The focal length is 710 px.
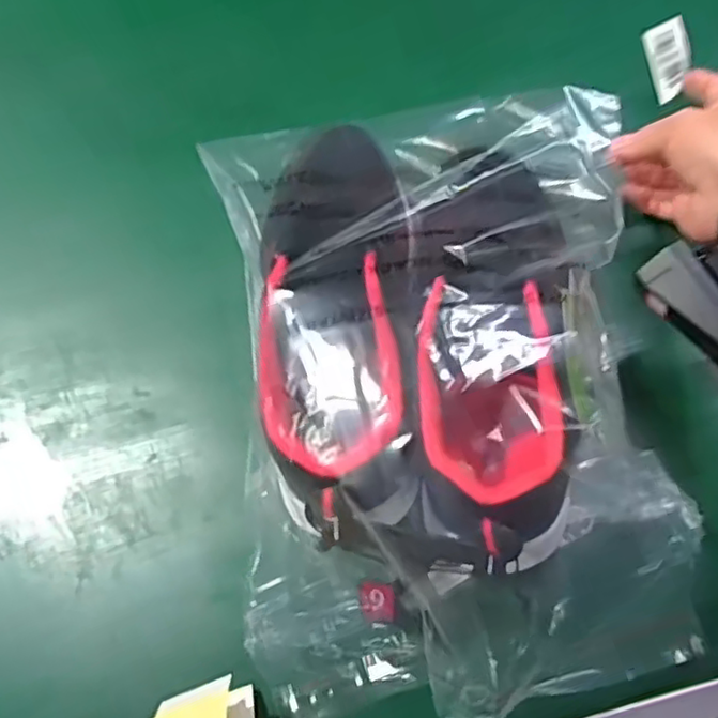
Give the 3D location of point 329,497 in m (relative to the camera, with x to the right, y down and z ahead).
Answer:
(-0.012, 0.068, 0.345)

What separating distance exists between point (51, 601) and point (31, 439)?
0.102m

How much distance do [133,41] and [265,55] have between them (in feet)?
0.374

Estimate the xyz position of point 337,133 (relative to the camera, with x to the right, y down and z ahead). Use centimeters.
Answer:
(-1.0, -14.2, 46.9)

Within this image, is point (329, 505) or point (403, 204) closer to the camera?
point (329, 505)

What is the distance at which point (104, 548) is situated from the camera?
42.8cm

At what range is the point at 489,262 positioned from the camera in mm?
377

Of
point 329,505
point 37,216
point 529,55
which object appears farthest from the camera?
point 529,55

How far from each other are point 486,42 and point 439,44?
0.167 feet

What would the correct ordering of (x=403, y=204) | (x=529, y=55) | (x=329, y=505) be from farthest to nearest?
(x=529, y=55) → (x=403, y=204) → (x=329, y=505)

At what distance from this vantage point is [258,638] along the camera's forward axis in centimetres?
36.4

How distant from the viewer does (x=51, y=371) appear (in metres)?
0.485

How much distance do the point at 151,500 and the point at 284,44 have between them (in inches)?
18.49

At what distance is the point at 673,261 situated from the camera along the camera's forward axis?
0.371 metres

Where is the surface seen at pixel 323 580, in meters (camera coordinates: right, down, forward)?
(-0.016, 0.118, 0.371)

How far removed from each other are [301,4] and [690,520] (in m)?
0.597

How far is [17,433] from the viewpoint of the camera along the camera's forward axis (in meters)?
0.470

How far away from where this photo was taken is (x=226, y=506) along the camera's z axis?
43.6cm

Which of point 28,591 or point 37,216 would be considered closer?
point 28,591

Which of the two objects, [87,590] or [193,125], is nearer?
[87,590]

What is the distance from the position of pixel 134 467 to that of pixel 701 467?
1.134 ft

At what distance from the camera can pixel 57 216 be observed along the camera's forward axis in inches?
25.08

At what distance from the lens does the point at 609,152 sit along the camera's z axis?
45.6cm
